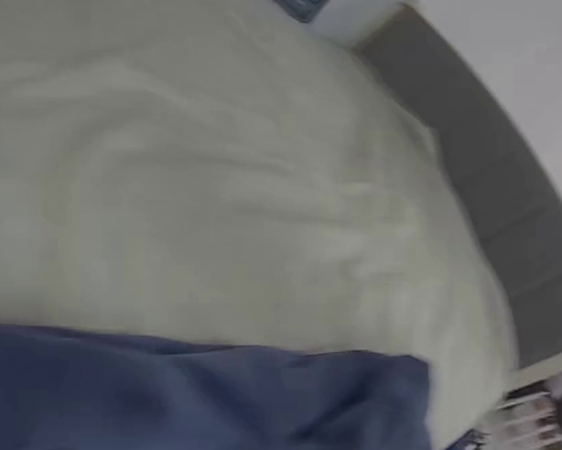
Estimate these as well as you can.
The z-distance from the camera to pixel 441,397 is 19 inches.
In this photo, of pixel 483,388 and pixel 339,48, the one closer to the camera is pixel 483,388.
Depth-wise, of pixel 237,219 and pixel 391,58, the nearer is pixel 237,219.
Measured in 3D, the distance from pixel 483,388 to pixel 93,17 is 32 inches.
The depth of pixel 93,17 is 14 inches.
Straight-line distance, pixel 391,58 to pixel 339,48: 8 inches.
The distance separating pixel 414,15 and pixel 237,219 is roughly 49 inches.
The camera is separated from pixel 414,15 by 47 inches.
